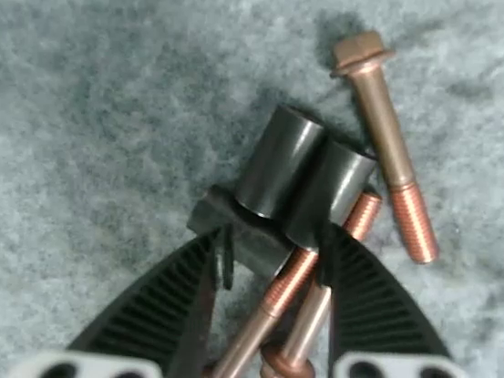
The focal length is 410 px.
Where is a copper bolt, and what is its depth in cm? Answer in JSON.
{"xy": [361, 54], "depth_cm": 11.9}
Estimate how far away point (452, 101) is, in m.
0.127
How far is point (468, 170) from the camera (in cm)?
12.9
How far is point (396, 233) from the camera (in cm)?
13.6
